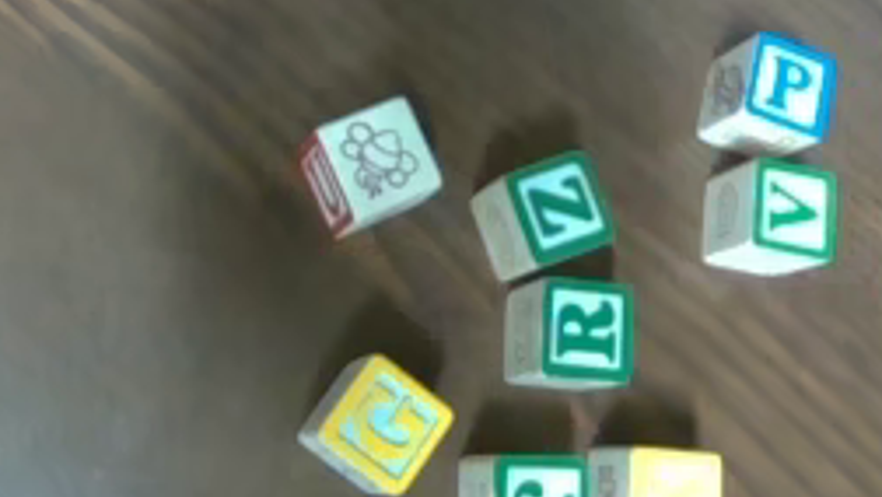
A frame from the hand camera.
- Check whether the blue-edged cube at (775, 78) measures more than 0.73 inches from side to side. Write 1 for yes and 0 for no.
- 1
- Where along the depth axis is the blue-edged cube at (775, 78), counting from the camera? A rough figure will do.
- 15 inches
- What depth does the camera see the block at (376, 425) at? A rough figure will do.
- 13 inches
